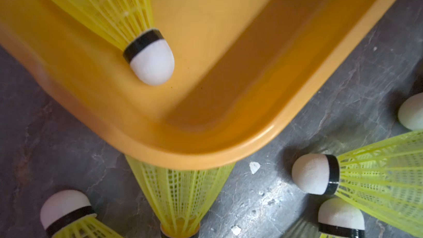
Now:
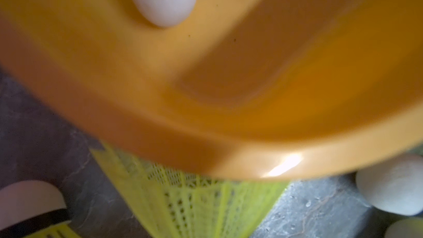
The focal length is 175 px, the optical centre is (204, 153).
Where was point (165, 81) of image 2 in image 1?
[157, 117]
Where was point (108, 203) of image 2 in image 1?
[120, 205]
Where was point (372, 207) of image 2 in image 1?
[308, 193]
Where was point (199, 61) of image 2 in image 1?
[179, 103]
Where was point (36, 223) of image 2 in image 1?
[74, 217]
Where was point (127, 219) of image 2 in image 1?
[134, 215]
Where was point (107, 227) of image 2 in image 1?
[119, 223]
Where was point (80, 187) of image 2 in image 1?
[99, 194]
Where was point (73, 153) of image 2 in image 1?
[94, 170]
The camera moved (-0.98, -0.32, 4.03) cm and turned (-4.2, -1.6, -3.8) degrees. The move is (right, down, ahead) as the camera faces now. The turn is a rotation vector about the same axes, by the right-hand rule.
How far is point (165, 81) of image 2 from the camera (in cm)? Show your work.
Same point in image 1: (157, 117)
Lens distortion: small, but non-square pixels can throw off triangulation
Estimated depth ≈ 8.1 cm
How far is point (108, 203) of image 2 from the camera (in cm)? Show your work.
Same point in image 1: (120, 205)
Lens distortion: small
With the camera's turn undone = (120, 205) rotated by (4.2, 1.6, 3.8) degrees = (125, 185)
Shift in y = 185 - 203 = -18 px
Pixels from centre = 185 - 153 = 32 px
Depth = (focal length * move down - pixels from centre * move ahead) / shift = (175 * (-0.32) - 32 * 4.03) / (-18) = (-56 - 128.96) / (-18) = -184.96 / (-18) = 10.3 cm
